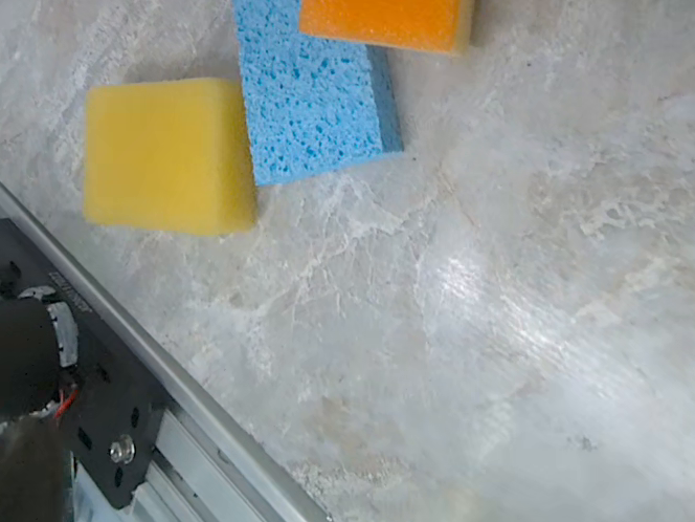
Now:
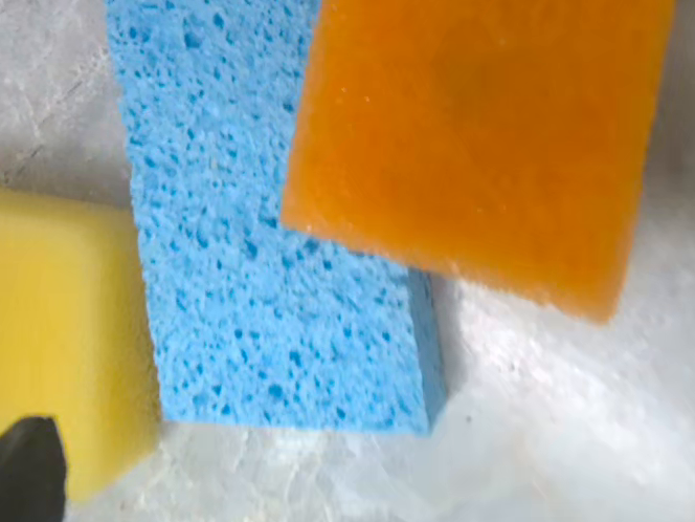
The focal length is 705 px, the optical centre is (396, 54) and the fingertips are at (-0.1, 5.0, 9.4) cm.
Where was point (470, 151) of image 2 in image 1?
out of view
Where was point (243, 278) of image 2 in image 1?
[292, 90]
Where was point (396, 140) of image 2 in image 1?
out of view
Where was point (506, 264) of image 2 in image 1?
[400, 27]
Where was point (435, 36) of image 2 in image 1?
out of view
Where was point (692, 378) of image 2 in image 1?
[519, 105]
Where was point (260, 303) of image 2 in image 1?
[301, 102]
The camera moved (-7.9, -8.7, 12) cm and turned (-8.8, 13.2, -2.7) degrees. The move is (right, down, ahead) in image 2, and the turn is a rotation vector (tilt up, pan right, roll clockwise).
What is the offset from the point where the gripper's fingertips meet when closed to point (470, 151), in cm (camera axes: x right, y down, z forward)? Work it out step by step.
In image 1: out of view, so can't triangulate
Depth ≈ 13.5 cm
Right of the camera ≈ 1.4 cm
Down from the camera ≈ 1.7 cm
Offset = (right, down, depth) − fingertips = (1.4, 1.7, 13.5) − (-0.1, 5.0, 9.4) = (1.5, -3.3, 4.1) cm
Between the fingers? no
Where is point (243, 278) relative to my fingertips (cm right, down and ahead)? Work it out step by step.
In image 1: (292, 90)
Lens distortion: small
Corrected for the turn = (292, 90) rotated by (8.8, -13.2, 2.7) degrees = (117, -30)
Shift in y = -30 − 278 = -308 px
Pixels from centre = -30 − 54 = -84 px
Depth = (focal length × move down − pixels from centre × move ahead) / shift = (705 × (-8.7) − (-84) × 12) / (-308) = (-6133.5 − (-1008)) / (-308) = -5125.5 / (-308) = 16.6 cm
Right of the camera ≈ -3.6 cm
Down from the camera ≈ 4.9 cm
Offset = (right, down, depth) − fingertips = (-3.6, 4.9, 16.6) − (-0.1, 5.0, 9.4) = (-3.5, -0.1, 7.2) cm
Between the fingers? no
